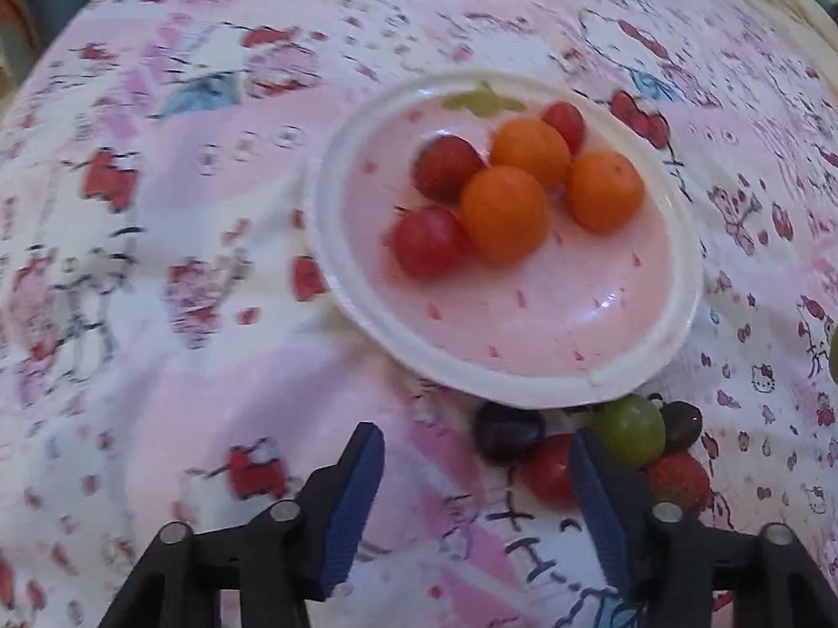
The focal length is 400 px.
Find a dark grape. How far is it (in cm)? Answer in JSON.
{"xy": [508, 433], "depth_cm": 14.2}
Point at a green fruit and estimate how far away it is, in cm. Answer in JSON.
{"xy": [632, 432], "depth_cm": 14.7}
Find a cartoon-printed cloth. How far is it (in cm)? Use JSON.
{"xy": [147, 370], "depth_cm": 12.0}
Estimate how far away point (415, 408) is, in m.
0.147
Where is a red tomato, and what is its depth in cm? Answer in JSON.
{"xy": [548, 468], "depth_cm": 14.1}
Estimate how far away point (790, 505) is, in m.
0.148
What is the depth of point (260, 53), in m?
0.181
